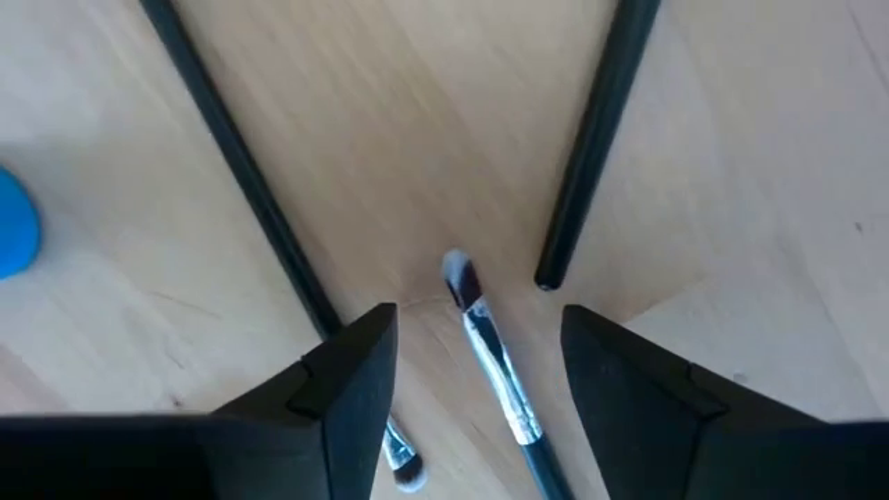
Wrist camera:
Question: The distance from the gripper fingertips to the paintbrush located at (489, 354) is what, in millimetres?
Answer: approximately 11 millimetres

